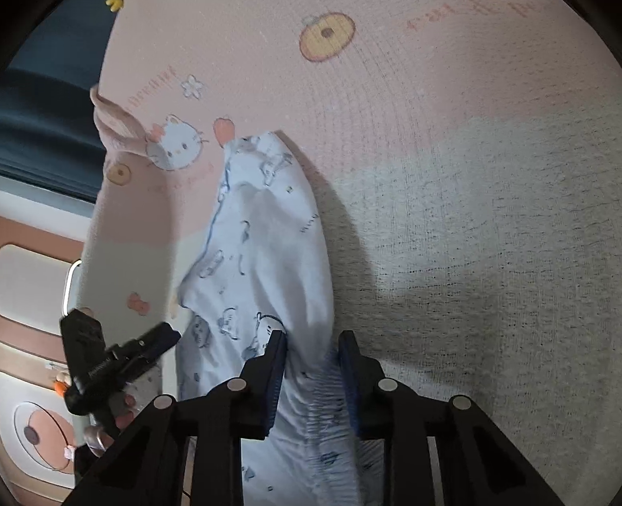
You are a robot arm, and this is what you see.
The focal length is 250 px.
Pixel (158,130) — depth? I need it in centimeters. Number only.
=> 45.8
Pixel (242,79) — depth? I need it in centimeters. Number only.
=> 29.8
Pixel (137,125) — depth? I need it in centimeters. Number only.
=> 44.9
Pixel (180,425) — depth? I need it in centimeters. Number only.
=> 5.9
